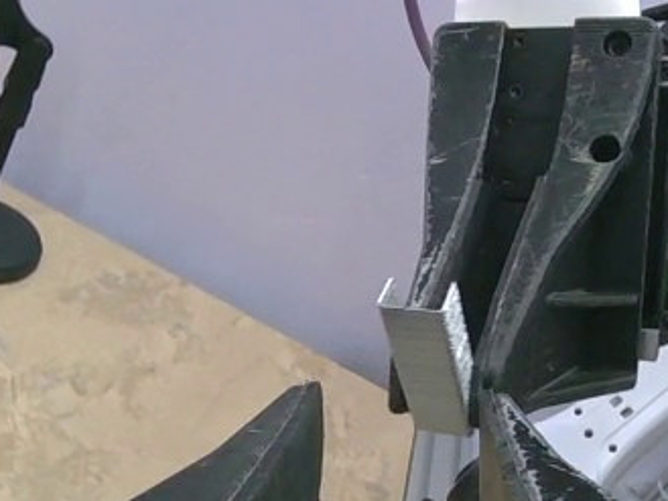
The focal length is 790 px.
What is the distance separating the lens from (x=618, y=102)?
7.73 inches

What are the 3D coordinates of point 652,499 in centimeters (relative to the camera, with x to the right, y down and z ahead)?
(34.2, 26.9, 80.5)

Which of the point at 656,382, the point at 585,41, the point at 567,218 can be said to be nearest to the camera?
the point at 567,218

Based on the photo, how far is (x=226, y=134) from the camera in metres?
0.775

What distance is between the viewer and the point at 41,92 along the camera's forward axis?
0.797 m

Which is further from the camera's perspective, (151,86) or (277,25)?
(151,86)

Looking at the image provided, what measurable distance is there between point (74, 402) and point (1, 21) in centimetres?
27.5

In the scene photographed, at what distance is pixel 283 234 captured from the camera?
80.0 centimetres

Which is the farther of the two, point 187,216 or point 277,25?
point 187,216

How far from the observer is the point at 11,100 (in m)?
0.630

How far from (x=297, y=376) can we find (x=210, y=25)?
33.0cm

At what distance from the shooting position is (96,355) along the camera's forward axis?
2.140 feet

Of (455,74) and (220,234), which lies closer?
(455,74)

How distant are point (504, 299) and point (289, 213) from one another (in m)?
0.634

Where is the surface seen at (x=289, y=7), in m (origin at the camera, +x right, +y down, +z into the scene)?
(-0.037, -0.214, 0.717)

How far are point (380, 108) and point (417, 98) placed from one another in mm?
35

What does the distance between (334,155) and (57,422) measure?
1.113 ft

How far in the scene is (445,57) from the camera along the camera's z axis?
0.223 meters

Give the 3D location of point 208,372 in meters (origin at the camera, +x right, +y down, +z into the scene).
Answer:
(-0.106, 0.105, 0.698)

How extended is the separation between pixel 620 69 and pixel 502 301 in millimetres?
79

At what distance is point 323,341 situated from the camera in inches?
32.93

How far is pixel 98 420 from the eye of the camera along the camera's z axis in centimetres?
59.4

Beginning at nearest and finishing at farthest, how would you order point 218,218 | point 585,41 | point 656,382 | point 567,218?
1. point 567,218
2. point 585,41
3. point 656,382
4. point 218,218
